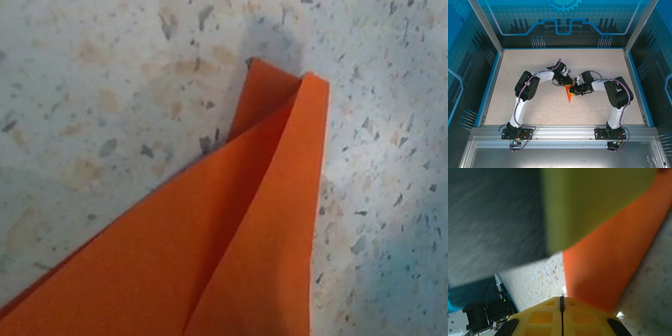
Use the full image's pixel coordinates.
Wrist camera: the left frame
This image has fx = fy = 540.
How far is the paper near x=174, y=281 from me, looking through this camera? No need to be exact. The camera is 8 cm from the paper near x=174, y=281.
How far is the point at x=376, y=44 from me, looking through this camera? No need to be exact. The camera is 10 cm from the point at x=376, y=44.
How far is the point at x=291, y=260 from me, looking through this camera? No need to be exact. The camera is 9 cm from the point at x=291, y=260.
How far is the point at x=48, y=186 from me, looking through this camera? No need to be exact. The camera is 6 cm from the point at x=48, y=186.
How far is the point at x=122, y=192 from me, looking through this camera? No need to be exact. The camera is 7 cm from the point at x=122, y=192.
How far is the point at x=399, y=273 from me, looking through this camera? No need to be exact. The camera is 12 cm from the point at x=399, y=273.
